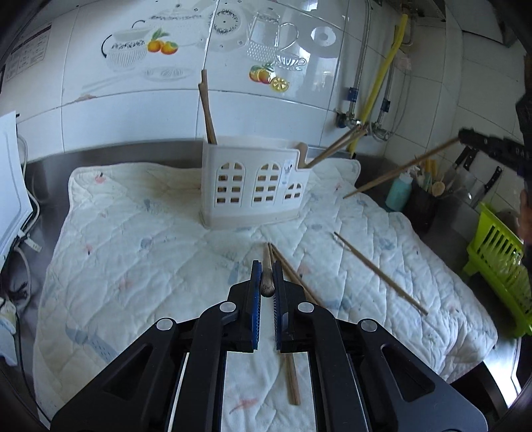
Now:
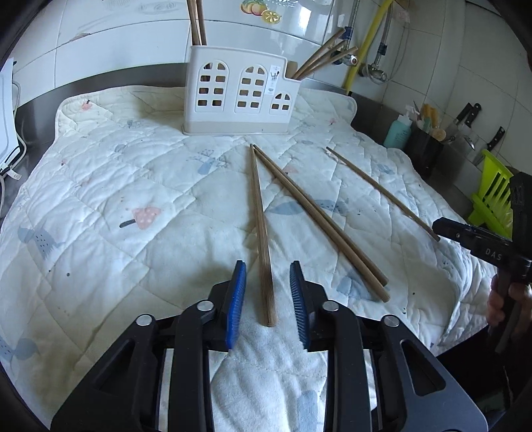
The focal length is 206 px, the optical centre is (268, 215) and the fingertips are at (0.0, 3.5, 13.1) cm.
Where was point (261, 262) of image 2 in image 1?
[287, 365]
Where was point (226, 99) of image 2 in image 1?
[243, 197]
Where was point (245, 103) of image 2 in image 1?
[261, 198]
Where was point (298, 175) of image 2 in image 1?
[310, 277]
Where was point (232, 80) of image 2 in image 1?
[249, 179]
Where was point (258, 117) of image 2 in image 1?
[272, 208]
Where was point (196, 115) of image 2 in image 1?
[215, 211]
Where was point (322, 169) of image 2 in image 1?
[331, 262]
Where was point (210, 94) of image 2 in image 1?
[228, 193]
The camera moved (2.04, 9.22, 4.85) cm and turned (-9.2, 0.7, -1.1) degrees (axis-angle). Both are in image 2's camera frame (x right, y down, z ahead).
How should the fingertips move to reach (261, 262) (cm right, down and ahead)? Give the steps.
Same point in image 1: (287, 365)
Lens distortion: too large to triangulate
Estimated depth ≈ 14.2 cm
Right of the camera = (x - centre x) · depth / focal length = (261 - 268) · 14.2 / 206 = -0.5 cm
Down from the camera = (y - centre y) · depth / focal length = (262 - 215) · 14.2 / 206 = 3.2 cm
From the fingertips = (right, down, depth) - fingertips = (-0.5, 3.2, 14.2) - (0.0, 3.5, 13.1) = (-0.5, -0.3, 1.1) cm
Would closing now pinch that exact spot? maybe
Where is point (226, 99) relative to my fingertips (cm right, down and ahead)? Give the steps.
Same point in image 1: (243, 197)
Lens distortion: too large to triangulate
Estimated depth ≈ 27.0 cm
Right of the camera ≈ -6.3 cm
Down from the camera ≈ -17.4 cm
From the fingertips = (right, down, depth) - fingertips = (-6.3, -17.4, 27.0) - (0.0, 3.5, 13.1) = (-6.3, -20.9, 13.9) cm
Would closing now pinch that exact spot? no
